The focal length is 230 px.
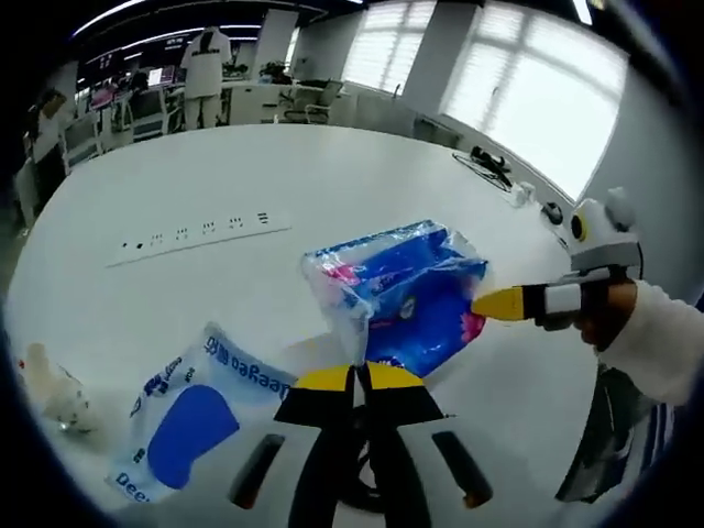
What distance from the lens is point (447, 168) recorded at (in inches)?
31.85

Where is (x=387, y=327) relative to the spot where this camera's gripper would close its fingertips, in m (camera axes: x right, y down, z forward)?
(0.020, -0.009, 0.016)

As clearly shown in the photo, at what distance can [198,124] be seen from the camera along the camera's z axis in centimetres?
168.2

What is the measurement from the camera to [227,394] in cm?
14.4

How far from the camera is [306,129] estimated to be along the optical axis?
70.4cm

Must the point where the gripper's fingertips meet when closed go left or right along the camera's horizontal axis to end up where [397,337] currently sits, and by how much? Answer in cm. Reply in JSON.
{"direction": "right", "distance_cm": 2.8}

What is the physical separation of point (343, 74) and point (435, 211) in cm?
443.1

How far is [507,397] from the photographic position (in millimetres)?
209

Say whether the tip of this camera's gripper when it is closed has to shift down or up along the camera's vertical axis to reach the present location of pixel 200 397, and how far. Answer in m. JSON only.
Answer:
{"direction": "down", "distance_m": 0.060}

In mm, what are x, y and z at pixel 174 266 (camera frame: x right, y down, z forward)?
(-224, 6, 216)

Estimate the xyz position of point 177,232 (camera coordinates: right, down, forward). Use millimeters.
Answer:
(-255, -41, 251)

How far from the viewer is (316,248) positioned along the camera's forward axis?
0.999 ft

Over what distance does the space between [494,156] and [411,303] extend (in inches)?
56.99

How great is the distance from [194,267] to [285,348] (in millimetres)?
149

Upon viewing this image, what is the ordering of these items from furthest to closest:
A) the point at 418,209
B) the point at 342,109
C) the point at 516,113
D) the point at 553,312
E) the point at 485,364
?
the point at 342,109
the point at 516,113
the point at 418,209
the point at 485,364
the point at 553,312

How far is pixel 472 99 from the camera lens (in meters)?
1.761

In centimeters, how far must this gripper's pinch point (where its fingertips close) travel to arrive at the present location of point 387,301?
3.6

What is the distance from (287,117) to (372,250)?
308.7cm

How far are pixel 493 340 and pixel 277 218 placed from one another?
1.175ft

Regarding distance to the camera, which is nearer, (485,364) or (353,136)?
(485,364)

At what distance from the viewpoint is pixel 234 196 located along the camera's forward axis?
0.338 meters

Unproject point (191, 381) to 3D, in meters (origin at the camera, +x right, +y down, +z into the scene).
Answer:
(-0.140, 0.100, 0.137)

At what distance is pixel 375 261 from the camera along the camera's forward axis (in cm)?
15.5

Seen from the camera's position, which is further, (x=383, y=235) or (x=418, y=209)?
(x=418, y=209)

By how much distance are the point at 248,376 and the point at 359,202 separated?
13.47 inches

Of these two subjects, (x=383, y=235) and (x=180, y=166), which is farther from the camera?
(x=180, y=166)

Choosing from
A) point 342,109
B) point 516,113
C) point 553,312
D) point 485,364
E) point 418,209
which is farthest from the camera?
point 342,109
